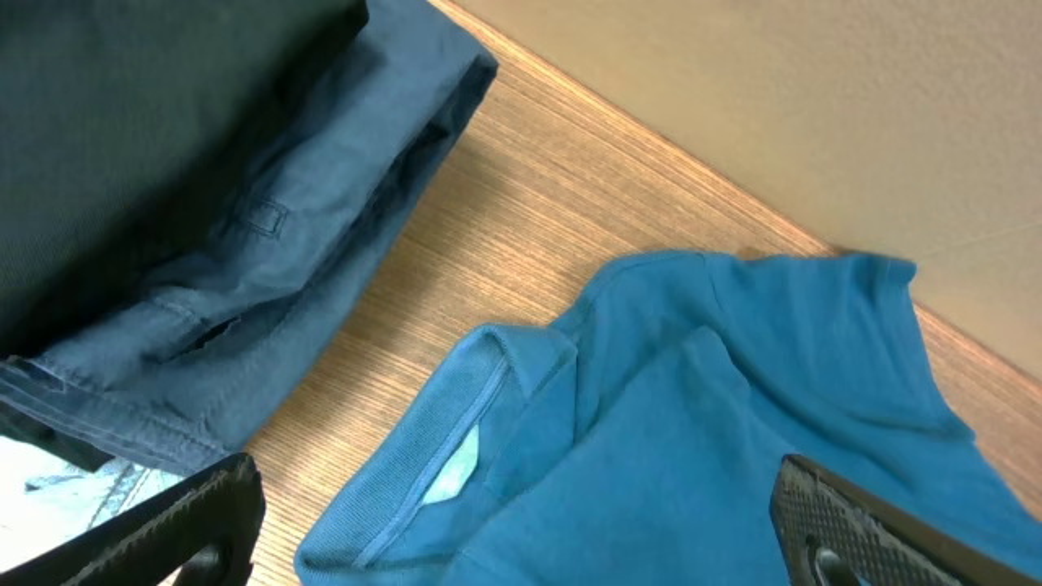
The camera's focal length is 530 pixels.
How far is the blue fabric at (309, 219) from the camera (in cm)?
21.7
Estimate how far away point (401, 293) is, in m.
0.314
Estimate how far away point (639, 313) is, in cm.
35.2
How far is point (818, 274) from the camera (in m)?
0.407
